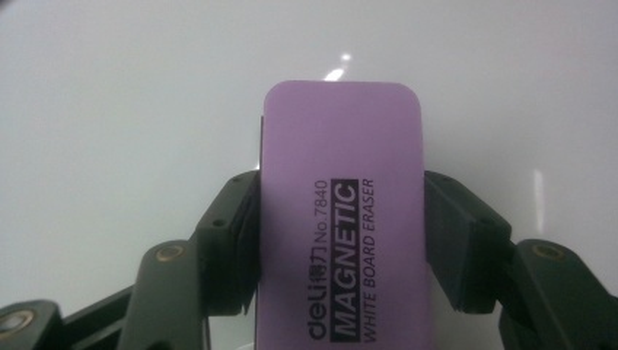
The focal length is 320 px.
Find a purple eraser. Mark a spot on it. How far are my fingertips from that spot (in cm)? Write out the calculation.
Where the fingertips would meet: pixel (337, 193), depth ≈ 11.2 cm
Purple eraser: pixel (344, 288), depth ≈ 8.9 cm
Forward = object depth - fingertip depth = 8.9 - 11.2 = -2.3 cm
Right of the fingertips ≈ 0.0 cm
Down from the fingertips ≈ 2.6 cm
Total distance = sqrt(forward^2 + right^2 + down^2) = sqrt((-2.3)^2 + 0.0^2 + 2.6^2) = 3.5 cm
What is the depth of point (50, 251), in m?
0.18
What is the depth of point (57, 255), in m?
0.18
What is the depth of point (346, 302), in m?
0.09
